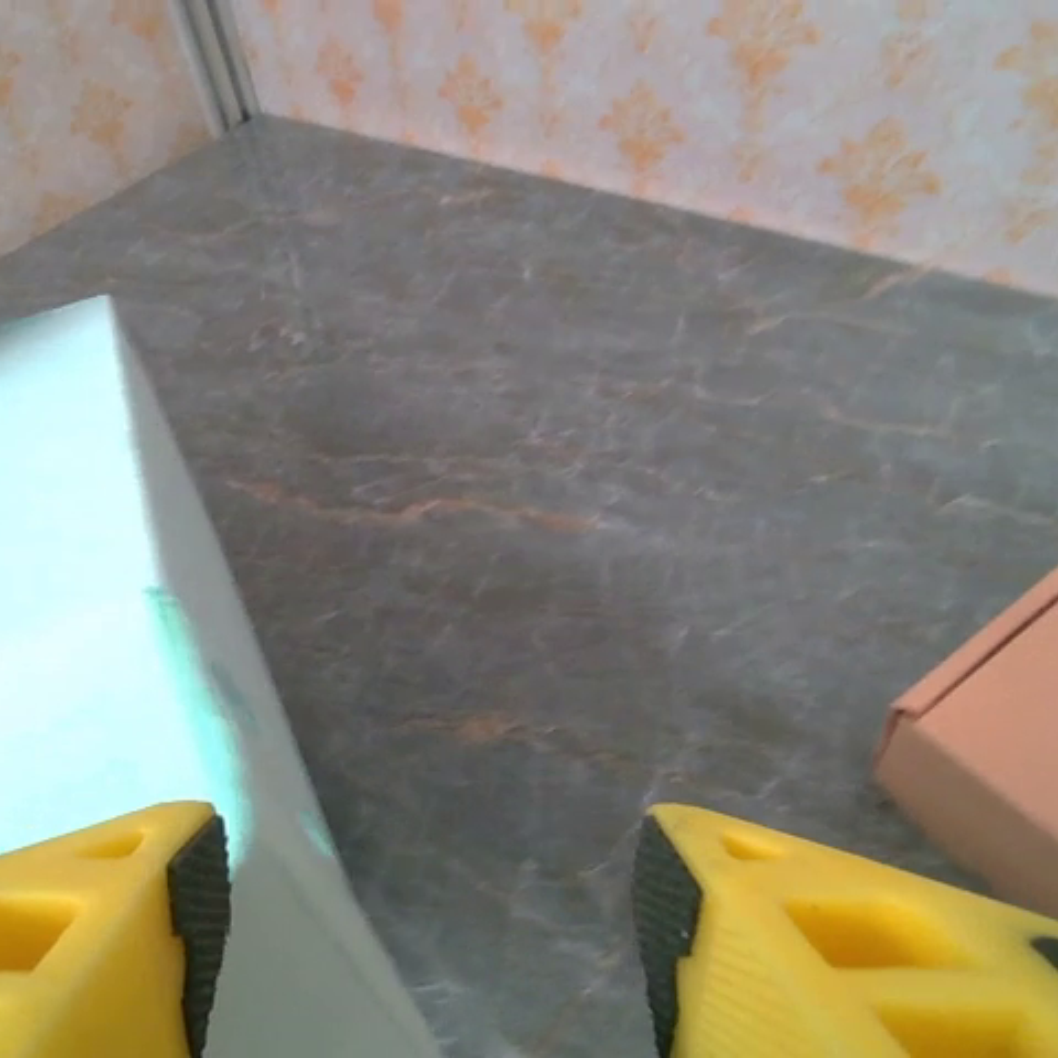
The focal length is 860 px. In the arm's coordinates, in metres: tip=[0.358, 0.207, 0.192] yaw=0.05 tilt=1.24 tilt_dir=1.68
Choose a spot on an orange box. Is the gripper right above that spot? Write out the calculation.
Orange box: at (1003, 754)
Where the gripper would land: below the image
Error right in the image ≈ 0.129 m
Error up in the image ≈ 0.074 m
Image right, in the arm's axes = (cos(yaw), sin(yaw)) = (cos(0.05), sin(0.05)) = (0.999, 0.050)
Image up, in the arm's axes = (-sin(yaw), cos(yaw)) = (-0.050, 0.999)
Move = error right * image right + error up * image up = 0.129 * (0.999, 0.050) + 0.074 * (-0.050, 0.999) = (0.125, 0.080) m
New position = tip + move = (0.358, 0.207) + (0.125, 0.080) = (0.483, 0.287) m
Length of the move = sqrt(0.125^2 + 0.080^2) = 0.148 m
Lined up (within 0.02 m)? 0.148 >= 0.02, so no
